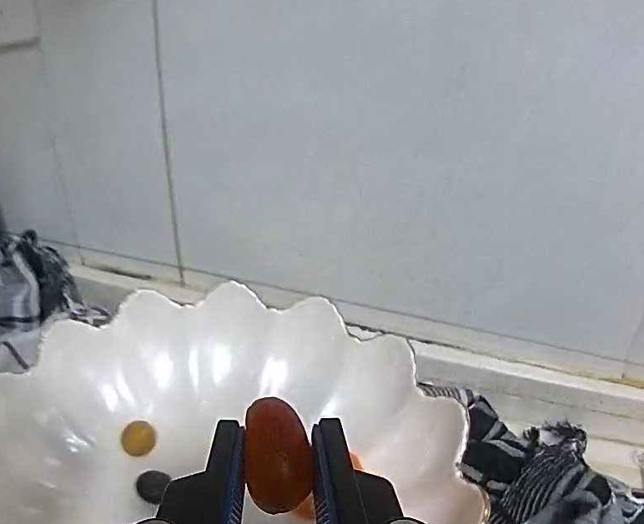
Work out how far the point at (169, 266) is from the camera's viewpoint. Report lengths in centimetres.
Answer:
39.8 centimetres
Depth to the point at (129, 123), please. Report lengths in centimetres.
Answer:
34.0 centimetres
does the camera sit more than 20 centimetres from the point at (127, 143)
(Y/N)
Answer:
Y
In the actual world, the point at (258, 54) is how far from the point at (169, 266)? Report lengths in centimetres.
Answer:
18.7 centimetres
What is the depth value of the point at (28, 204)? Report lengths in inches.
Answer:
16.2 inches
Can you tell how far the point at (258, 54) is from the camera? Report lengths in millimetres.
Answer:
292 millimetres
